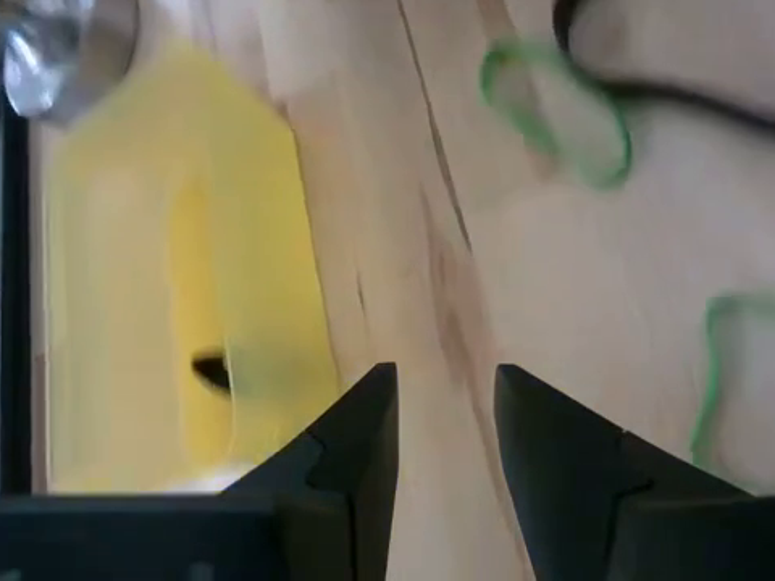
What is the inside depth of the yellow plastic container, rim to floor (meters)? 0.06
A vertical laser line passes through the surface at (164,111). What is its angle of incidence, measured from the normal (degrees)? 89
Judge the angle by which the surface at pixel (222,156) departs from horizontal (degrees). 85
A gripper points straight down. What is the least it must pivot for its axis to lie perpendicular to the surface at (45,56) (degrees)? 27
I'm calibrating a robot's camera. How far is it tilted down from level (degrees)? 56
